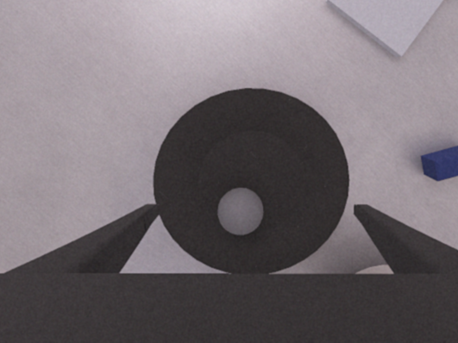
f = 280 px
Along the line the hand is pointing, how far ahead of the fingertips does the block located at <452, 162> lie?
=> The block located at <452, 162>: 101 mm.
Tell me whether the jaws would still fall short of the ball once pushed 100 mm along their axis.
=> No
from the fingertips, is the plate located at <257, 159> under 60 mm away
=> No
How far to the side of the end effector does the ball lie?
=> 14 mm left, approximately.
What planar move lines the claw up with the block located at <452, 162>, no forward motion?
=> I'd say 176 mm right and 1 mm up.
